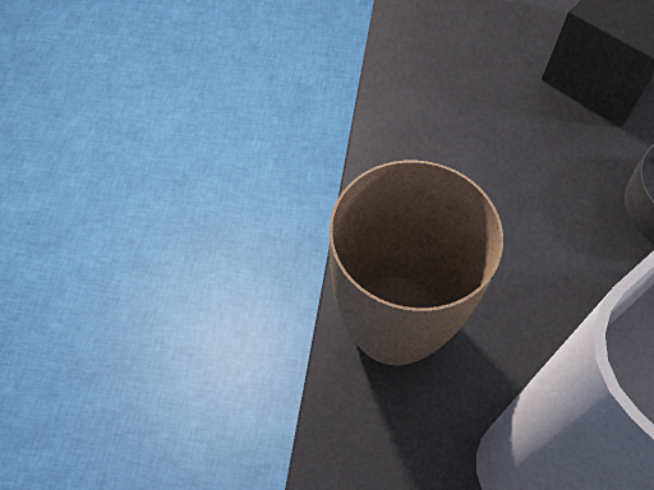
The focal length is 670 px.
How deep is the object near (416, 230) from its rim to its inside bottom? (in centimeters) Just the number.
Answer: 12.0
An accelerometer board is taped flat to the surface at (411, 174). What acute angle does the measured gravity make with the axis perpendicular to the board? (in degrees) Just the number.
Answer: 90
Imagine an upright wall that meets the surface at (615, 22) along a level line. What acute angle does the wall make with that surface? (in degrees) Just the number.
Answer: 90
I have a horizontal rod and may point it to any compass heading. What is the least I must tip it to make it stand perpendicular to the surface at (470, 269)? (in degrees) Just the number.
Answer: 5
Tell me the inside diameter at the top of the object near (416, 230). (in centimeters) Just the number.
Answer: 8.7
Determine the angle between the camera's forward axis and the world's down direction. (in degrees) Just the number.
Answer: 29
